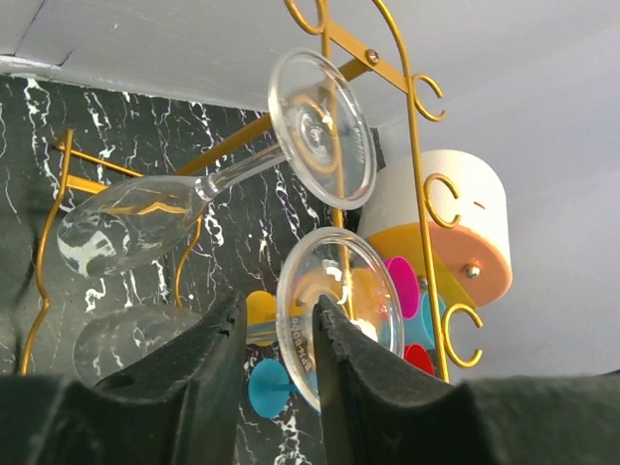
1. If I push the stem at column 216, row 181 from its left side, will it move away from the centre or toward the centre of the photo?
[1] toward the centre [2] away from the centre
[1]
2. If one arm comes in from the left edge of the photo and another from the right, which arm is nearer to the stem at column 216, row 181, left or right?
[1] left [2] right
[1]
